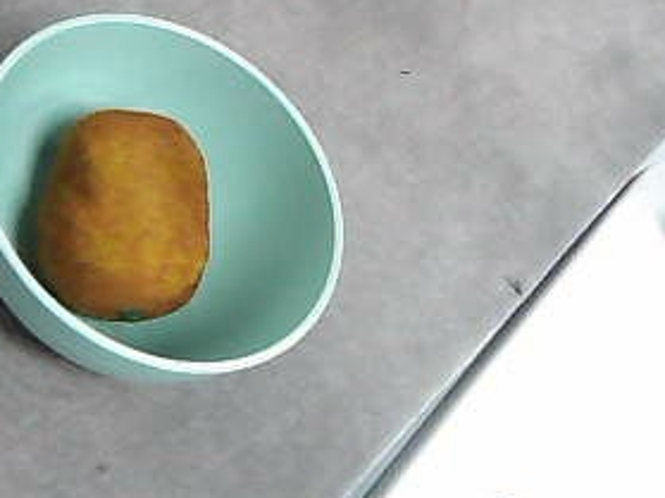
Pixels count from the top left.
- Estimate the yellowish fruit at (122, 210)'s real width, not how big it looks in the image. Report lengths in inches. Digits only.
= 2.1
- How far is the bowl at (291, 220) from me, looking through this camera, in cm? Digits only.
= 36.5
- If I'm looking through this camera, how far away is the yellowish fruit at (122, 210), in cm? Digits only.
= 32.4
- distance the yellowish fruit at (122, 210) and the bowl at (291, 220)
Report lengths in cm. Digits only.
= 6.6
